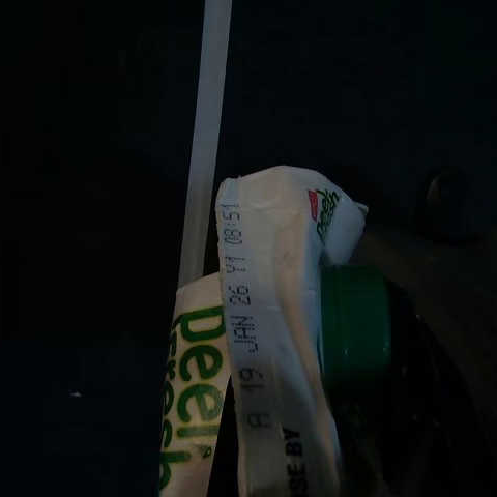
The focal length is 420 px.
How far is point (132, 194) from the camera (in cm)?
53.0
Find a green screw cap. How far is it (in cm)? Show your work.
Position in the image: (353, 292)
Opposite edges: (322, 328), (389, 328)
Size in pixels = 389 - 322 = 67 px
Real size ~ 1.2 cm
Depth = focal length * real size / size in pixels = 420 * 1.2 / 67 = 7.5 cm
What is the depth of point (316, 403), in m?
0.07
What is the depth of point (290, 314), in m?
0.07
